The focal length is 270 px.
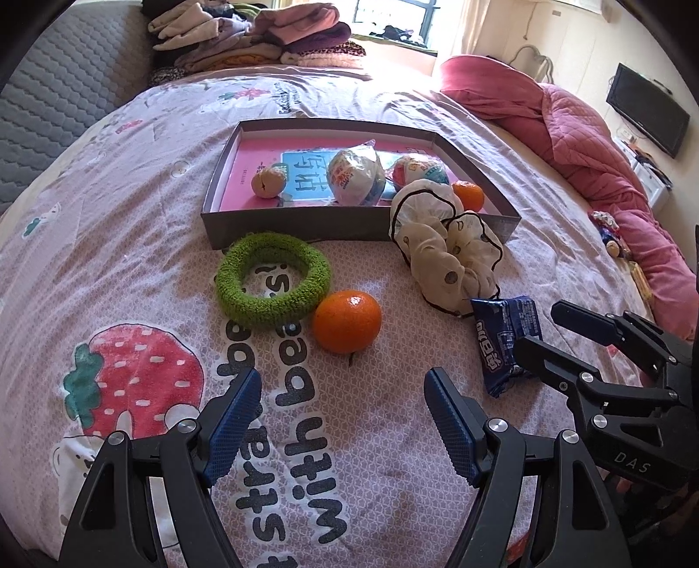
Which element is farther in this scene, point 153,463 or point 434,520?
point 434,520

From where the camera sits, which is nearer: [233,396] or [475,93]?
[233,396]

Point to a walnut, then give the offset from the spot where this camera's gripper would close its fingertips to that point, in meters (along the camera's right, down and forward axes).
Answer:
(268, 182), offset (-0.067, -0.136, 0.082)

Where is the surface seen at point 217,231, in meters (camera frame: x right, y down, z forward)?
(-0.095, -0.051, 0.181)

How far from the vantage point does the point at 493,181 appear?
13.80 inches

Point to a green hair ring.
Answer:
(273,280)

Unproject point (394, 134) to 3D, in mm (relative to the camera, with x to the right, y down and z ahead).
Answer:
(74, -251, 351)

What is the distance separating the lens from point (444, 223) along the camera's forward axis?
18.1 cm

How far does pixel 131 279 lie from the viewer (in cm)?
16.1

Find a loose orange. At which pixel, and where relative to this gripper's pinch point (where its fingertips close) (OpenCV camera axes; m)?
[347, 321], offset (0.002, -0.023, 0.009)

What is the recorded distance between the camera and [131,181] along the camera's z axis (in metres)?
0.228

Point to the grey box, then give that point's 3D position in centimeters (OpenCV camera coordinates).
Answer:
(363, 227), at (1.4, -5.6, 20.7)

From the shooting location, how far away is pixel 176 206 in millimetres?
215

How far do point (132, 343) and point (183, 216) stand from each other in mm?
133

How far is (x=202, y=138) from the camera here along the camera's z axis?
0.982 ft

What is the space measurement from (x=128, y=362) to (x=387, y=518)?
0.173 metres

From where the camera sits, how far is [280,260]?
0.191m

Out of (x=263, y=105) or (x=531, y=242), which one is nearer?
(x=531, y=242)

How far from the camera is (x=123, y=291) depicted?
15.3cm

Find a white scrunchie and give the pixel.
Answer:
(450, 254)

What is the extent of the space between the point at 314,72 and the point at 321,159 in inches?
24.41

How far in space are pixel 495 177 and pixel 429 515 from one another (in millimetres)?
447
